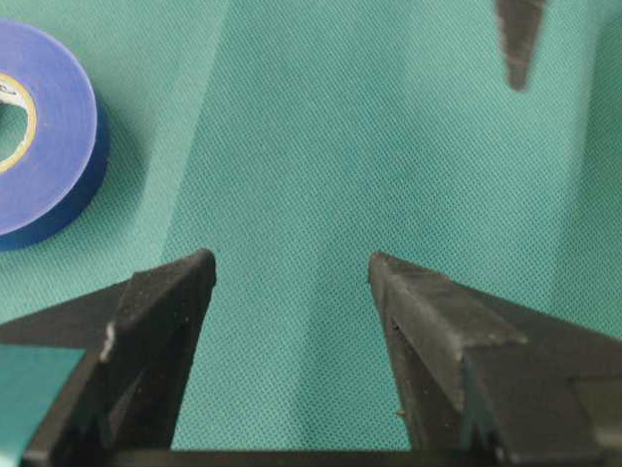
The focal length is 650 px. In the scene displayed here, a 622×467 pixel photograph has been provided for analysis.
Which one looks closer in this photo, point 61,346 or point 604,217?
point 61,346

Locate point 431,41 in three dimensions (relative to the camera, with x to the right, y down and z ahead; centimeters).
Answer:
(4.5, -7.1, 24.2)

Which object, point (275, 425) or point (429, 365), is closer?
point (429, 365)

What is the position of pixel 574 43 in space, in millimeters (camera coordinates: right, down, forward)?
(99, -71, 244)

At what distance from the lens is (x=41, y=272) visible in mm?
212

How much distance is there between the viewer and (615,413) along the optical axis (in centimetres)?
7.9

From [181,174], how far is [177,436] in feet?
0.285

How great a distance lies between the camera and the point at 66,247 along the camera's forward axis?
215 millimetres

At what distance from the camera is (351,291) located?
0.709 feet

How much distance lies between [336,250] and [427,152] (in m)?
0.048

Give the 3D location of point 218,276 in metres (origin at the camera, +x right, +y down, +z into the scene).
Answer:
(-0.031, 0.014, 0.215)

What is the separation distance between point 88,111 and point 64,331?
0.131 m

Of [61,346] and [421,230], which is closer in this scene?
[61,346]

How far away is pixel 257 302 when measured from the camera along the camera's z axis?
0.702 feet

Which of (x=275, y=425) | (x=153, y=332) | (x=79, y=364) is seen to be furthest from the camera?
(x=275, y=425)

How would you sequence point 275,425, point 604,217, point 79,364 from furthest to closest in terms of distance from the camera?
point 604,217
point 275,425
point 79,364

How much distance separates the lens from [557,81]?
24.0cm

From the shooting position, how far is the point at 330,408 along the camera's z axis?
0.206 m

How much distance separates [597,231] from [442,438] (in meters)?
0.139

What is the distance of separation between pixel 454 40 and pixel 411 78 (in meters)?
0.023

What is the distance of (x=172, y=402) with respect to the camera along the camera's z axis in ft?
0.402

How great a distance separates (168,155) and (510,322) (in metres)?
0.154

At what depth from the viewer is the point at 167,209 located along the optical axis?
0.220 m
